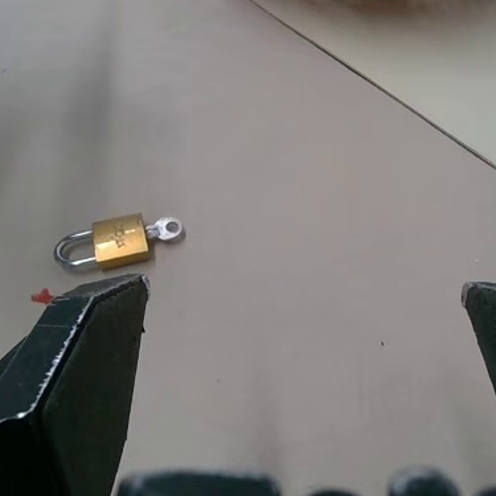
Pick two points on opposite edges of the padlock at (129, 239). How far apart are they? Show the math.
Physical span ≈ 5.9 cm
Edges: (54, 255), (182, 229)
Apparent span = √((182 - 54)² + (255 - 229)²) = 131 px
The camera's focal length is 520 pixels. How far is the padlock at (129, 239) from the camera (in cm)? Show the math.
Distance from the camera = focal length · physical span / apparent span = 520 · 5.9 / 131 = 23.4 cm
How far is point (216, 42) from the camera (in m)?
0.343
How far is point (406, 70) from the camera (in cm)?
32.8
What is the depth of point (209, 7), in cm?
36.8
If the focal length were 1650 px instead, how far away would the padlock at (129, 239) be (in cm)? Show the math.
Distance from the camera = focal length · physical span / apparent span = 1650 · 5.9 / 131 = 74.3 cm
